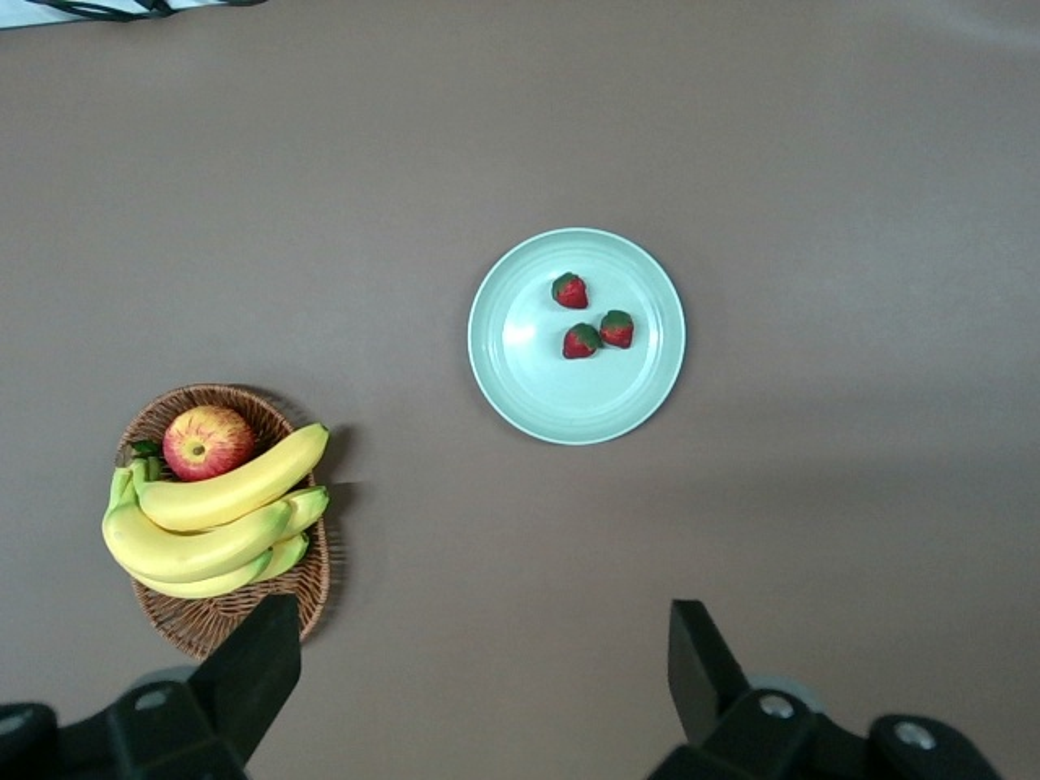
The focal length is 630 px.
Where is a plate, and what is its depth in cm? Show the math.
Pixel: (537, 381)
Opposite edges: (499, 259), (654, 414)
Size in the image = √((654 − 499)² + (414 − 259)²) = 219 px
Physical size ≈ 20.2 cm
Distance from the camera = focal length × physical size / size in the image = 630 × 20.2 / 219 = 58.1 cm
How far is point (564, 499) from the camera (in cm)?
61.1
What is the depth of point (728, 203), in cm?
58.5
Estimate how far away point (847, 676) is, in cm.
59.9
